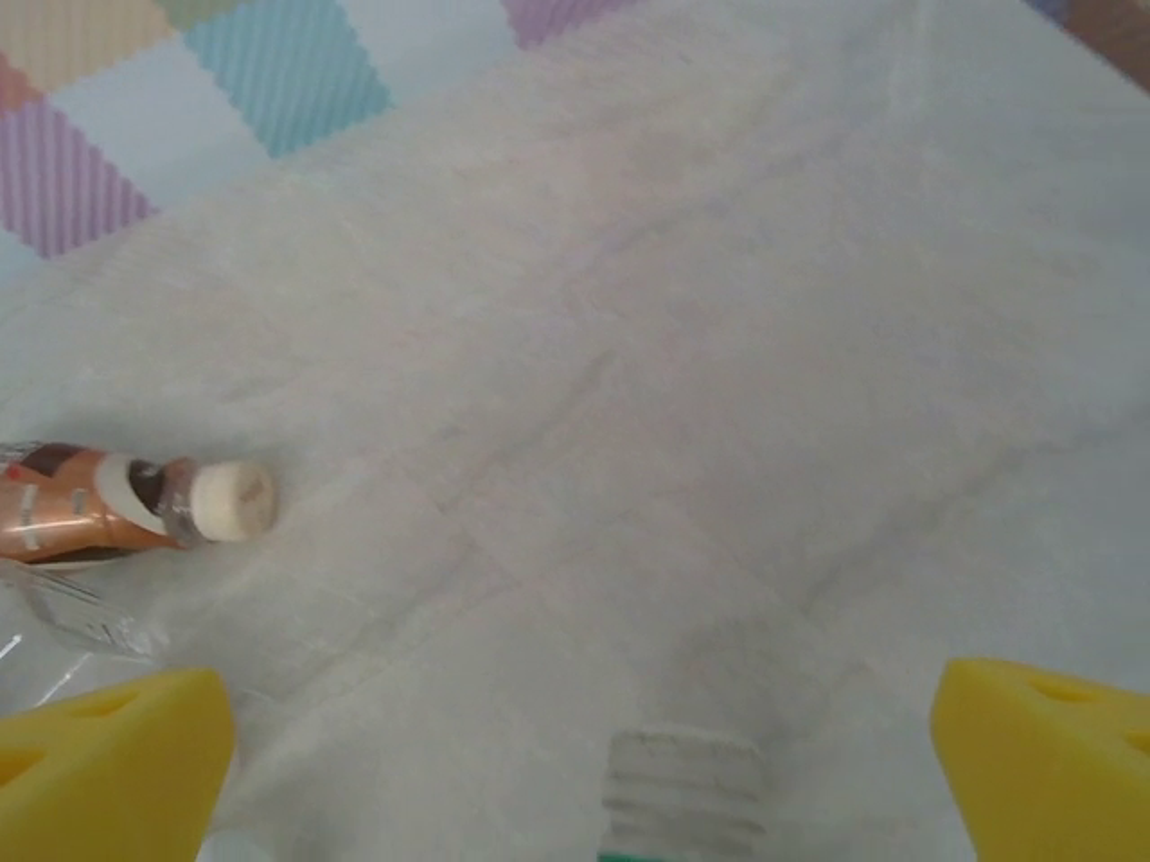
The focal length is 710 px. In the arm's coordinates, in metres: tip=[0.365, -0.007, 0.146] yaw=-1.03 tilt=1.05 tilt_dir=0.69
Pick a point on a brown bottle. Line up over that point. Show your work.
Brown bottle: pixel (81, 505)
Where the gripper would land: (698, 798)
Error right in the image ≈ -0.222 m
Error up in the image ≈ 0.104 m
Image right, in the arm's axes = (cos(yaw), sin(yaw)) = (cos(-1.03), sin(-1.03)) = (0.515, -0.857)
Image up, in the arm's axes = (-sin(yaw), cos(yaw)) = (0.857, 0.515)
Move = error right * image right + error up * image up = -0.222 * (0.515, -0.857) + 0.104 * (0.857, 0.515) = (-0.025, 0.244) m
Target = tip + move = (0.365, -0.007) + (-0.025, 0.244) = (0.340, 0.237) m
Length of the move = sqrt((-0.025)^2 + 0.244^2) = 0.245 m
Lined up already (within 0.02 m)? 0.245 >= 0.02, so no
